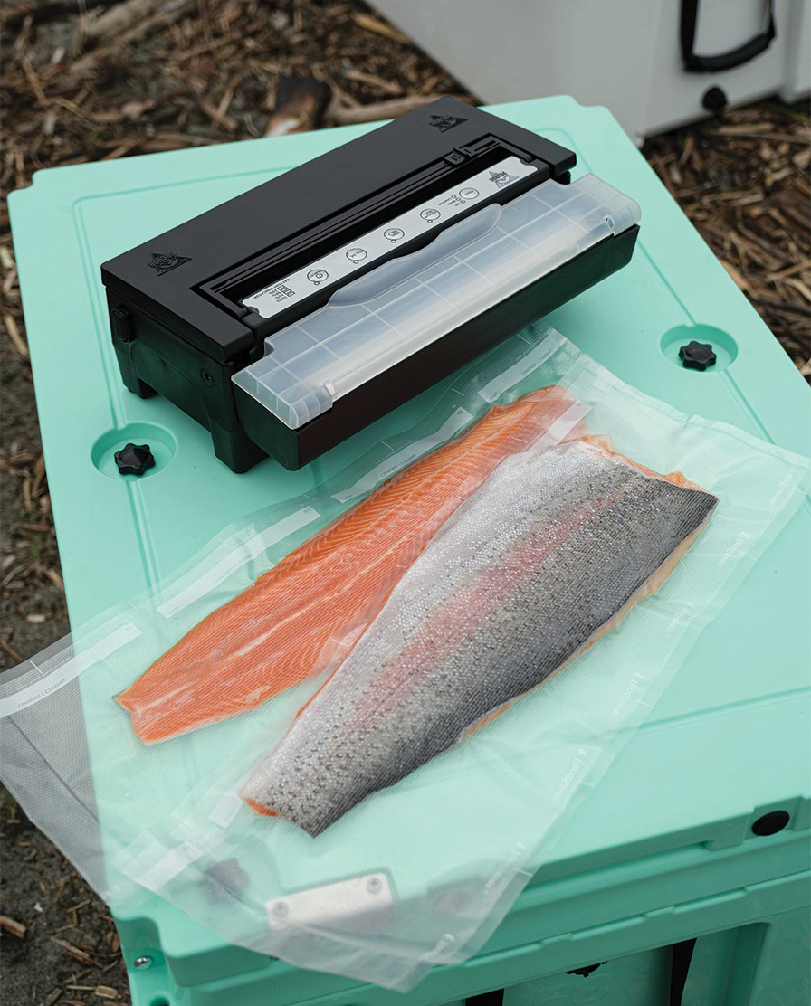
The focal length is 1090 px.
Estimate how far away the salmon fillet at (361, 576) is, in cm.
89.4
